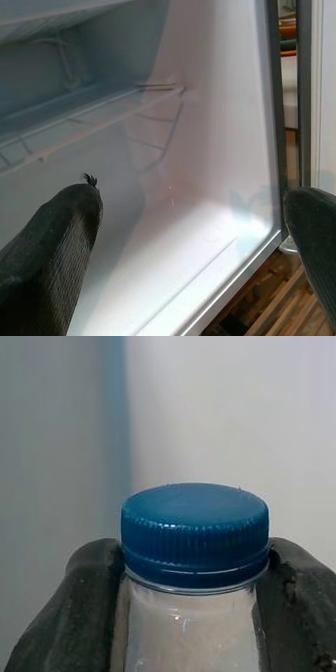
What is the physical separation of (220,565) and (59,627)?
29 millimetres

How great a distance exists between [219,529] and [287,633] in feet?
0.069

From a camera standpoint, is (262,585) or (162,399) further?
(162,399)

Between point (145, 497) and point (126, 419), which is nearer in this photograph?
point (145, 497)

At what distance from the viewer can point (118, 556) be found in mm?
86

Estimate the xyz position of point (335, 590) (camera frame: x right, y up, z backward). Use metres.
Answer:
(0.028, -0.014, -0.072)

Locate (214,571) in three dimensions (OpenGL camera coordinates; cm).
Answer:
(0.8, -1.2, -7.5)

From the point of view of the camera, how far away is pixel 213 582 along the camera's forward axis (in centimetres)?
7.6

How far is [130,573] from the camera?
0.083 meters

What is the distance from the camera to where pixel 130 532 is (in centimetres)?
8.2

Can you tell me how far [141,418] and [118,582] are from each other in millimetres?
88

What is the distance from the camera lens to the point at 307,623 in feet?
0.218

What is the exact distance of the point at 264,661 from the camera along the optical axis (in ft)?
0.285

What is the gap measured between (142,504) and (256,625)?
3.3 centimetres

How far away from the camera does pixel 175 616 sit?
8.1 cm

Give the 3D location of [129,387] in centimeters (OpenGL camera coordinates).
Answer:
(-1.4, 4.2, -15.4)

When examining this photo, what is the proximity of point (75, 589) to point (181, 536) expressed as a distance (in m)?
0.020

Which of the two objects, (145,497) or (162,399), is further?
(162,399)

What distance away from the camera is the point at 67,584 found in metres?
0.075

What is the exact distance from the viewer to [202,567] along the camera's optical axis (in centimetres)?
7.5
